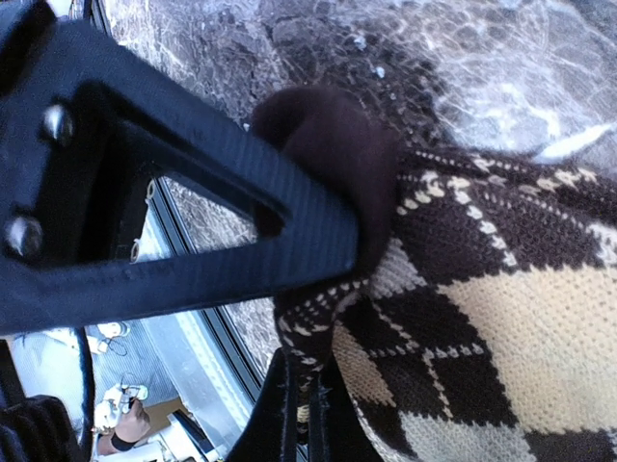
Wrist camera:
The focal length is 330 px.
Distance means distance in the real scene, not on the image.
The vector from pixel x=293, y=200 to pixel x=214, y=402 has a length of 309 mm.
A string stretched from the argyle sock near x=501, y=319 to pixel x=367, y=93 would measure 54 mm.
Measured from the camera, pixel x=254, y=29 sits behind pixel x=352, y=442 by 43 mm.
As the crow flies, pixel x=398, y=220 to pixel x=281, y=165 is 25 mm.
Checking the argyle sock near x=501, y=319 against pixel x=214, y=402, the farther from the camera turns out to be pixel x=214, y=402.
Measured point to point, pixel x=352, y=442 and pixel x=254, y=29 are 104 mm apart.
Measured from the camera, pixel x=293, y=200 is 61 mm away.
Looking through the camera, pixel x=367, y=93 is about 67 mm away.
